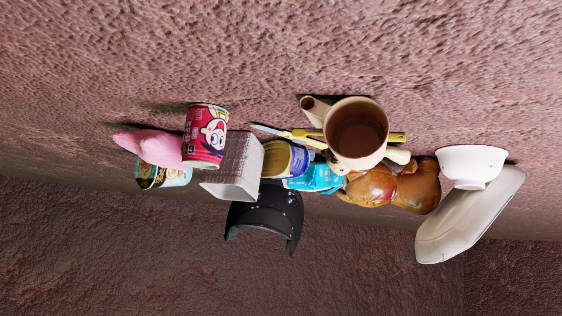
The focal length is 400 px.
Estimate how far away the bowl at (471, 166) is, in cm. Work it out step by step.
Edge pixels: (434, 153), (508, 153)
True size ≈ 13.1 cm
Size in pixels = 508 - 434 = 74 px
Distance from the camera = focal length · true size / size in pixels = 400 · 13.1 / 74 = 70.8 cm
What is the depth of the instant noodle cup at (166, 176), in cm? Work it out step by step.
Edge pixels: (134, 170), (190, 181)
True size ≈ 15.0 cm
Size in pixels = √((190 - 134)² + (181 - 170)²) = 57 px
Distance from the camera = focal length · true size / size in pixels = 400 · 15.0 / 57 = 105.3 cm
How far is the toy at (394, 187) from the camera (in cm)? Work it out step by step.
Edge pixels: (335, 192), (441, 192)
True size ≈ 21.0 cm
Size in pixels = 441 - 335 = 106 px
Distance from the camera = focal length · true size / size in pixels = 400 · 21.0 / 106 = 79.2 cm
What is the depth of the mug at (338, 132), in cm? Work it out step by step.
Edge pixels: (305, 115), (387, 115)
True size ≈ 11.4 cm
Size in pixels = 387 - 305 = 82 px
Distance from the camera = focal length · true size / size in pixels = 400 · 11.4 / 82 = 55.6 cm
